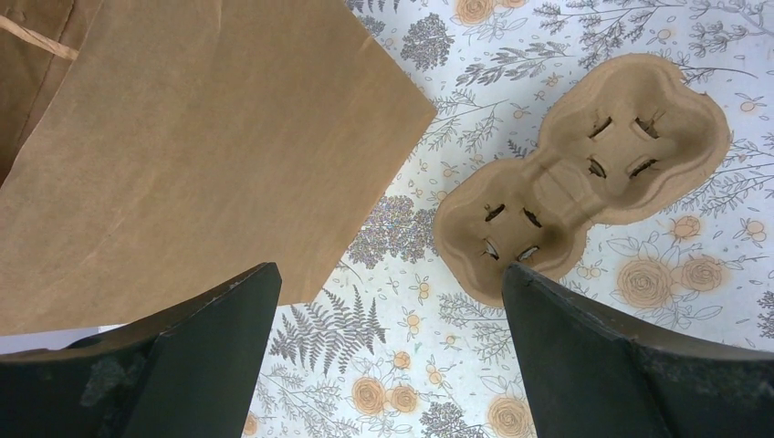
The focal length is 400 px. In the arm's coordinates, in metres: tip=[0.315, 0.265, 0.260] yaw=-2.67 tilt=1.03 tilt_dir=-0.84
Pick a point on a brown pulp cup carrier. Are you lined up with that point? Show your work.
Brown pulp cup carrier: at (635, 137)
Where the gripper would land, going straight down: (484, 266)
Error right in the image: about 0.118 m
Error up in the image: about 0.101 m
Image right, in the arm's axes = (cos(yaw), sin(yaw)) = (cos(-2.67), sin(-2.67)) = (-0.891, -0.454)
Image up, in the arm's axes = (-sin(yaw), cos(yaw)) = (0.454, -0.891)
Move = error right * image right + error up * image up = 0.118 * (-0.891, -0.454) + 0.101 * (0.454, -0.891) = (-0.059, -0.144) m
Goal = tip + move = (0.315, 0.265) + (-0.059, -0.144) = (0.256, 0.121) m
Length of the move = sqrt((-0.059)^2 + (-0.144)^2) = 0.156 m
Lined up (within 0.02 m)? 0.156 >= 0.02, so no
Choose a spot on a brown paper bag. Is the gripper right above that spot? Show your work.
Brown paper bag: at (214, 152)
Where the gripper would land, going straight down: (484, 266)
Error right in the image: about -0.121 m
Error up in the image: about 0.066 m
Image right, in the arm's axes = (cos(yaw), sin(yaw)) = (cos(-2.67), sin(-2.67)) = (-0.891, -0.454)
Image up, in the arm's axes = (-sin(yaw), cos(yaw)) = (0.454, -0.891)
Move = error right * image right + error up * image up = -0.121 * (-0.891, -0.454) + 0.066 * (0.454, -0.891) = (0.138, -0.004) m
Goal = tip + move = (0.315, 0.265) + (0.138, -0.004) = (0.453, 0.261) m
Length of the move = sqrt(0.138^2 + (-0.004)^2) = 0.138 m
Lined up (within 0.02 m)? 0.138 >= 0.02, so no
